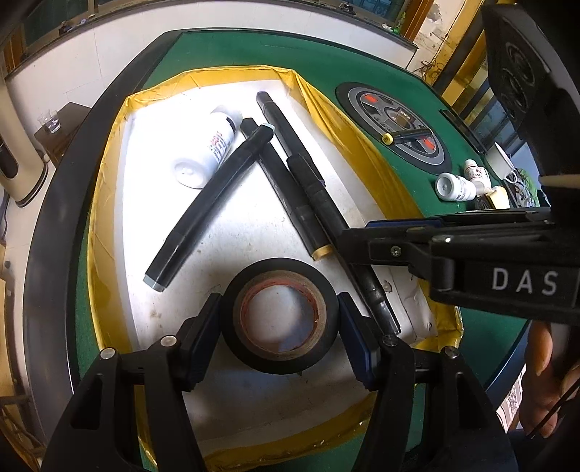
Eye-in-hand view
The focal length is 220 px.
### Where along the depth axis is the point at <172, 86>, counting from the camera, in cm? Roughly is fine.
16 centimeters

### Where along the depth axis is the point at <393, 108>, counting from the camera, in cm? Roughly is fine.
31 centimeters

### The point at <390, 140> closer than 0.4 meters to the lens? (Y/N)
Y

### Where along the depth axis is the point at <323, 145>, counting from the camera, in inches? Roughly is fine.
8 inches

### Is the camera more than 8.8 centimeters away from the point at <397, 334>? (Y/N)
Y

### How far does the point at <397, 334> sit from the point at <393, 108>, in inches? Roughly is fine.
15 inches

